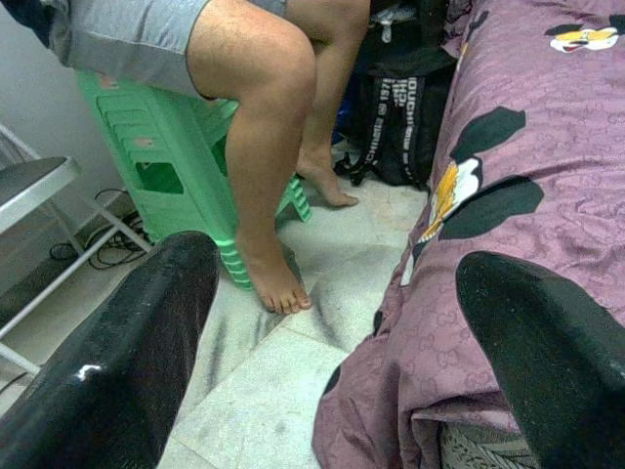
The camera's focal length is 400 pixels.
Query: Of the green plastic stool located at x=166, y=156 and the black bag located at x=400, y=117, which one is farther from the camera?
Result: It's the black bag.
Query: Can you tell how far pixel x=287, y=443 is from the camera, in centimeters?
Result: Somewhere near 67.1 centimeters.
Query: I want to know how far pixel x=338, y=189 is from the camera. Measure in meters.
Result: It's roughly 1.085 meters from the lens.
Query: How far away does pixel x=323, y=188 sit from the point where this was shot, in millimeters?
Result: The depth is 1058 millimeters.
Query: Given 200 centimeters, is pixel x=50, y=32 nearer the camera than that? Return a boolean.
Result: True
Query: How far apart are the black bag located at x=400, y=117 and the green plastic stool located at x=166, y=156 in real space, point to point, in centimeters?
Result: I get 60.5 centimeters.
